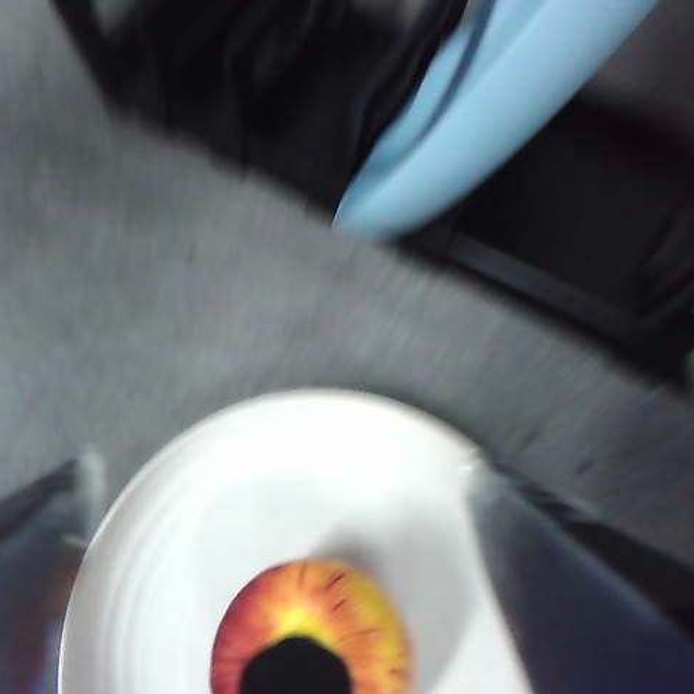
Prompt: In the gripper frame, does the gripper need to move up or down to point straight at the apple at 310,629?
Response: Down

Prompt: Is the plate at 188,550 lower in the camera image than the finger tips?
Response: Yes

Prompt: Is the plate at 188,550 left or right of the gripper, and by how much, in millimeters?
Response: 42 mm left

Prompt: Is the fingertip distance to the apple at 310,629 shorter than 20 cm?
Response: Yes

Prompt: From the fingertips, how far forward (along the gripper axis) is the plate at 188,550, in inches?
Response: ~4.7 in

